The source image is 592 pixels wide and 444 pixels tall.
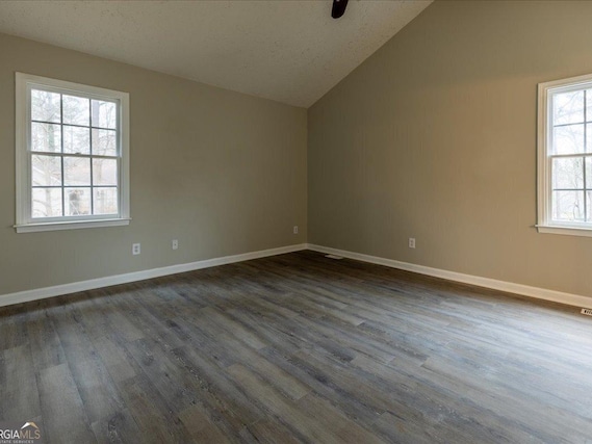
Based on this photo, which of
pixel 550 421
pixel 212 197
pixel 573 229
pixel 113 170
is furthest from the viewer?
pixel 212 197

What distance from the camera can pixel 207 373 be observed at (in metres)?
1.97

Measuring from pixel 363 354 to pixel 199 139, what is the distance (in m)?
3.48

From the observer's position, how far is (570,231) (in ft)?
9.59

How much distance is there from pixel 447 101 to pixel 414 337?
112 inches

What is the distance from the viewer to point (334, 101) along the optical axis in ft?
16.9

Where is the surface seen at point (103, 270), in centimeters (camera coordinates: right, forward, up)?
(-220, 371, -56)

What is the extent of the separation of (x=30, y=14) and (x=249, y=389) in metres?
3.68

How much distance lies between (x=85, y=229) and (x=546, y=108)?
4.95m

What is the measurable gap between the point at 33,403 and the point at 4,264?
208 cm

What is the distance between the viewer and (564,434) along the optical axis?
140 centimetres

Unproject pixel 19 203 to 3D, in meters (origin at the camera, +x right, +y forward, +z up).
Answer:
(-2.69, 3.18, 0.18)

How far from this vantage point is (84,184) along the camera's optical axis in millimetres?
3589

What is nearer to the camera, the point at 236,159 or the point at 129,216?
the point at 129,216

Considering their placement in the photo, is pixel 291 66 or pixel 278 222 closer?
pixel 291 66

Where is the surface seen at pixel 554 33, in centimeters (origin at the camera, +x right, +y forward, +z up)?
(248, 293, 181)

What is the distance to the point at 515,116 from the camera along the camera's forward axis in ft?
10.5

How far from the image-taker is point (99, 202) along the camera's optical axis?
3.69m

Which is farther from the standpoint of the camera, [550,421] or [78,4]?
[78,4]

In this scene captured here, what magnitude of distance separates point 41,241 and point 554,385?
14.5ft

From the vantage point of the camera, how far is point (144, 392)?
1796 millimetres

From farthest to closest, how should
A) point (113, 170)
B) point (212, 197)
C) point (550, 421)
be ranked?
point (212, 197)
point (113, 170)
point (550, 421)

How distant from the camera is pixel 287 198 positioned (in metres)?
5.53
